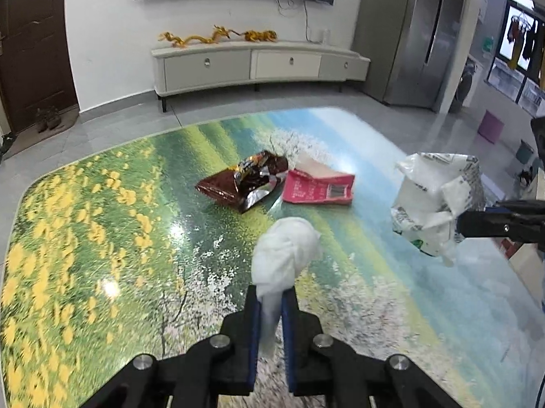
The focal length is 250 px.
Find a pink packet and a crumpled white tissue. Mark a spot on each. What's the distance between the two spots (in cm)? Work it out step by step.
Pink packet: pixel (317, 191), depth ≈ 24.9 cm
Crumpled white tissue: pixel (286, 252), depth ≈ 12.0 cm
Difference across the image ≈ 6.3 cm
Depth difference = 24.9 - 12.0 = 12.9 cm
Straight-line distance = sqrt(difference across the image^2 + depth difference^2) = sqrt(6.3^2 + 12.9^2) = 14.4 cm
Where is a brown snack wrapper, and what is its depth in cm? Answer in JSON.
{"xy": [245, 180], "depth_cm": 23.4}
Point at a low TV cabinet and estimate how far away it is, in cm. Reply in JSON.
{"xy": [259, 65], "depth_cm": 150.8}
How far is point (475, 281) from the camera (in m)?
0.21
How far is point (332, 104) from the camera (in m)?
1.74
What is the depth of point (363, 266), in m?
0.21
